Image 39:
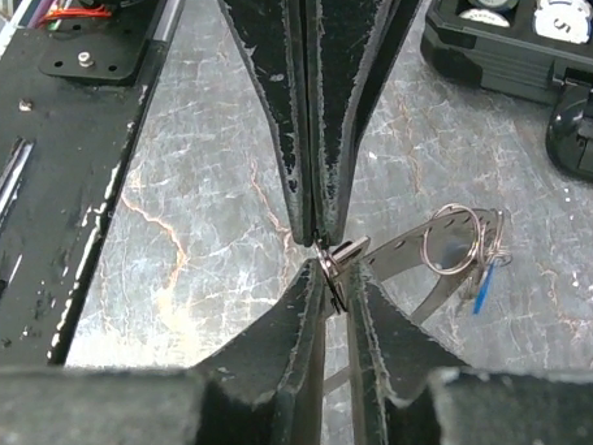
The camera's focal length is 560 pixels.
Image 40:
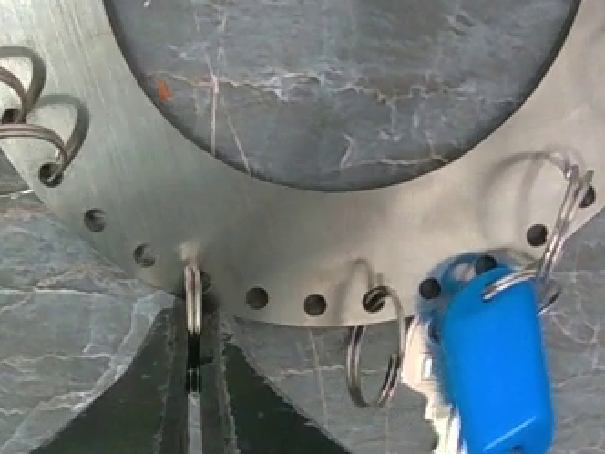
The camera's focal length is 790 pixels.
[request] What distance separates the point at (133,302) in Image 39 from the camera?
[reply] approx. 33.1 centimetres
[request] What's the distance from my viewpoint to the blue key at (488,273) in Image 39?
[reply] approx. 32.9 centimetres
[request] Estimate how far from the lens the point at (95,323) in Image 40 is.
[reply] approx. 14.8 centimetres
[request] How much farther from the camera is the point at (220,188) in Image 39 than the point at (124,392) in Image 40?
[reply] 27.1 centimetres
